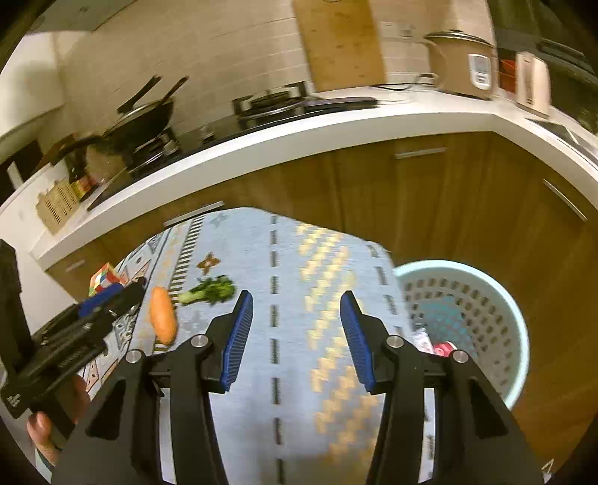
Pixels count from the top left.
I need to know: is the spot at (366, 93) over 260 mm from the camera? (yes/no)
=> Yes.
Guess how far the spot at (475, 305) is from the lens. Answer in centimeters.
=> About 27.9 cm from the camera.
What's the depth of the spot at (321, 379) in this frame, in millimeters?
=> Approximately 174 mm.
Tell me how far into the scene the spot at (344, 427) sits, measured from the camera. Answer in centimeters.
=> I'd say 13.8 cm.
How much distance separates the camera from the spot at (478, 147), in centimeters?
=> It's about 41.6 cm away.
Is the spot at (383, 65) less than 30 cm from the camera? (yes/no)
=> No.
